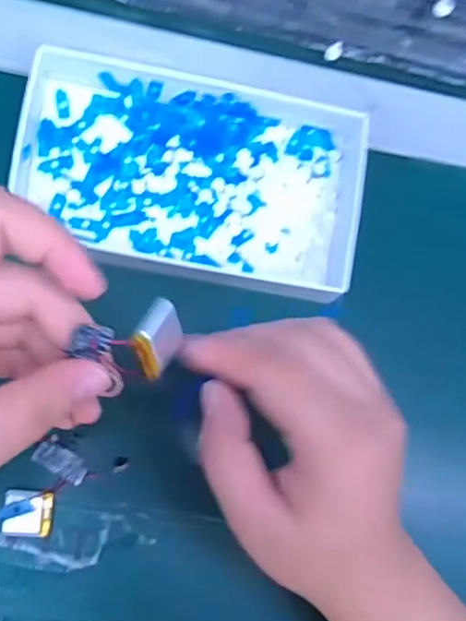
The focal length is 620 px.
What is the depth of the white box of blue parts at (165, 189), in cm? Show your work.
Edges: (15, 142), (361, 208)
True size ≈ 18.5 cm
Apparent size = √((361 - 15)² + (208 - 142)²) = 352 px
Depth = focal length · true size / apparent size = 620 · 18.5 / 352 = 32.6 cm
